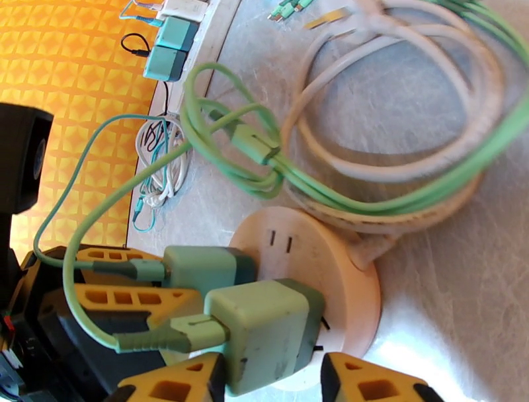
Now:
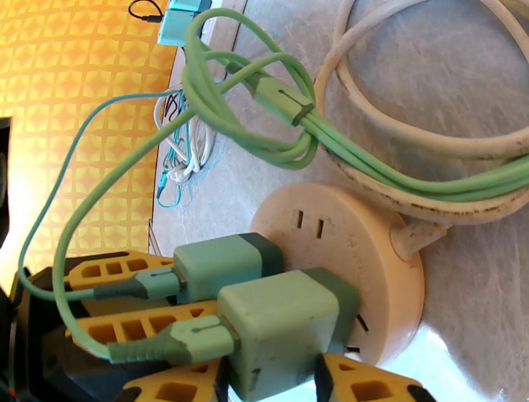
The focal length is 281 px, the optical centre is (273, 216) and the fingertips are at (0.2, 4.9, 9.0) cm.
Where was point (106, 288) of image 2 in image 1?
[104, 264]
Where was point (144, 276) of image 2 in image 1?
[137, 261]
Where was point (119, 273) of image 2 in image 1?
[118, 259]
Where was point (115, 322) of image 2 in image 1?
[108, 291]
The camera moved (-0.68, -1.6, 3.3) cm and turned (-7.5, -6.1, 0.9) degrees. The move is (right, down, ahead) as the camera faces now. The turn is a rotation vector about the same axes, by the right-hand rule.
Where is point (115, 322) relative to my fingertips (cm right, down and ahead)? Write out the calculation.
Same point in image 1: (108, 291)
Lens distortion: small
Without the rotation = (108, 291) rotated by (7.5, 6.1, -0.9) degrees = (150, 252)
Disparity in y = 252 - 322 = -70 px
Pixels from centre = 252 - 216 = 36 px
Depth = (focal length * move down - pixels from centre * move ahead) / disparity = (281 * (-1.6) - 36 * 3.3) / (-70) = (-449.6 - 118.8) / (-70) = -568.4 / (-70) = 8.1 cm
Right of the camera: about -5.6 cm
Down from the camera: about 3.8 cm
From the fingertips = (right, down, depth) - fingertips = (-5.6, 3.8, 8.1) - (0.2, 4.9, 9.0) = (-5.8, -1.1, -0.9) cm
Between the fingers? no
